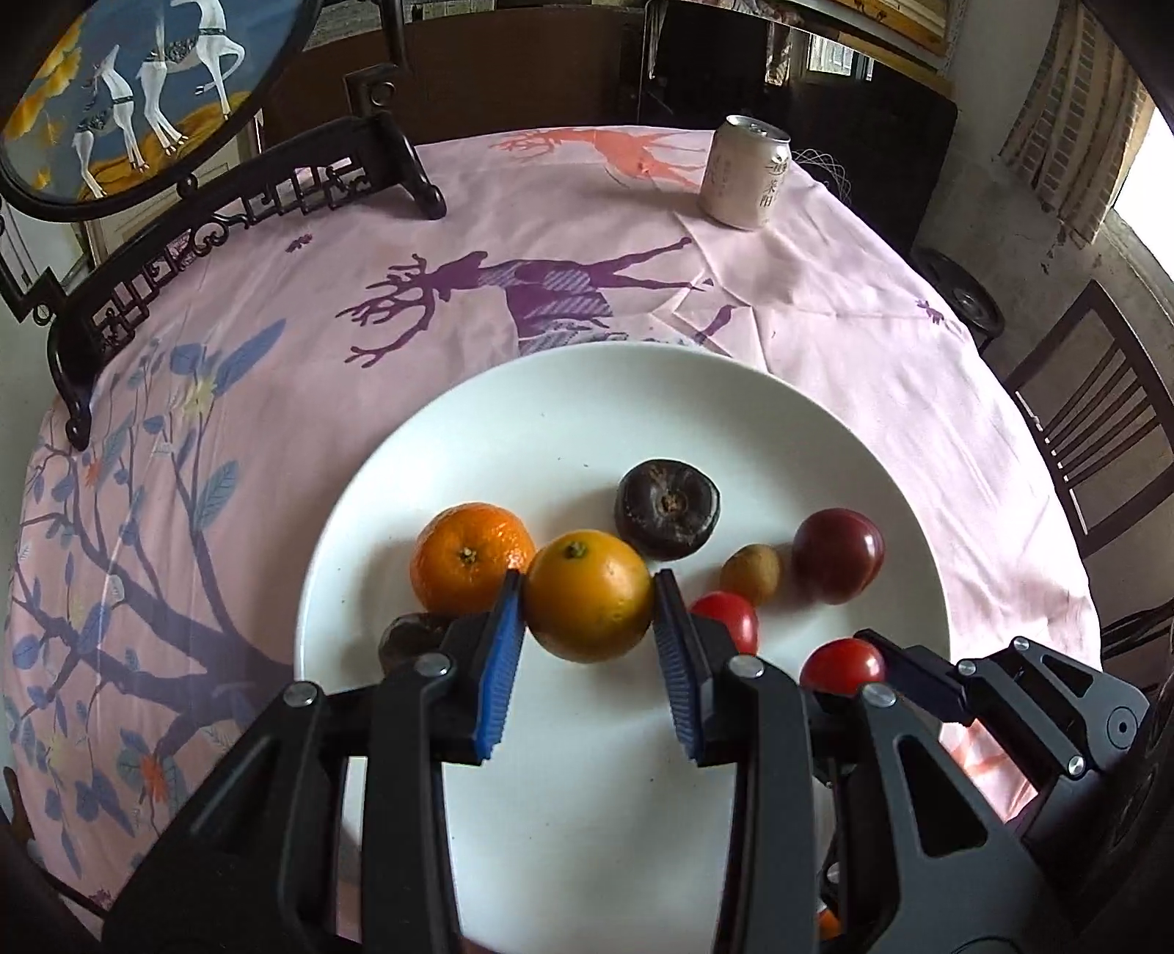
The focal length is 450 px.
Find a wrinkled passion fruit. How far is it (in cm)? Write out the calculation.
Position in the image: (666, 505)
Opposite edges: (615, 499), (717, 520)
Size in the image = sqrt((717 - 615)^2 + (520 - 499)^2) = 104 px
Real size: about 3.9 cm
Depth = focal length * real size / size in the image = 450 * 3.9 / 104 = 16.9 cm
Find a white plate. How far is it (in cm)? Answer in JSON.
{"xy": [588, 839], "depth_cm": 12.1}
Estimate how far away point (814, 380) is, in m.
0.235
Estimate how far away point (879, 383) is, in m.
0.240
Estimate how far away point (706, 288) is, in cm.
26.7
